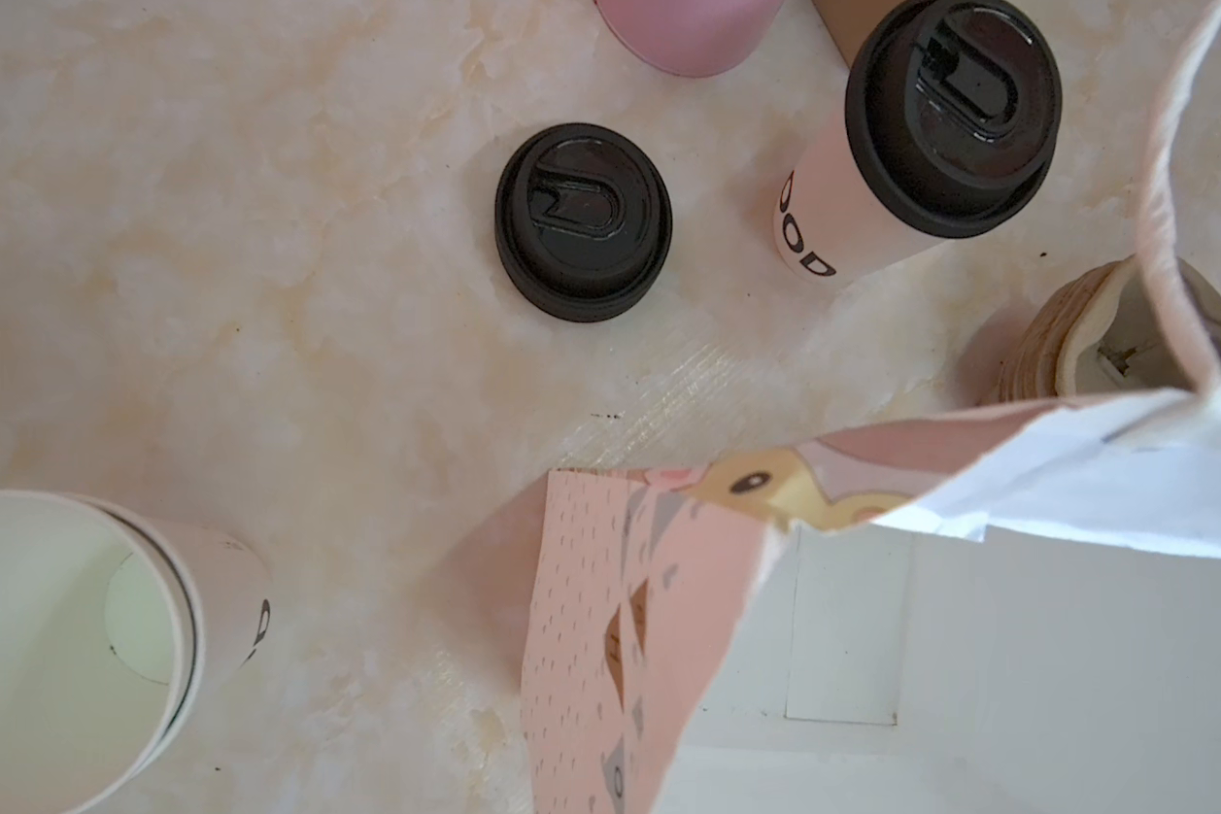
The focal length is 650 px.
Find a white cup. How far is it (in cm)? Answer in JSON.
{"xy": [34, 622], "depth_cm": 23.9}
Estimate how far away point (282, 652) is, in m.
0.310
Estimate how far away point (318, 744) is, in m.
0.312
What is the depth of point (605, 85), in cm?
34.6
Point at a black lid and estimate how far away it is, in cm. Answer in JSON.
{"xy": [585, 205], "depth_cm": 31.5}
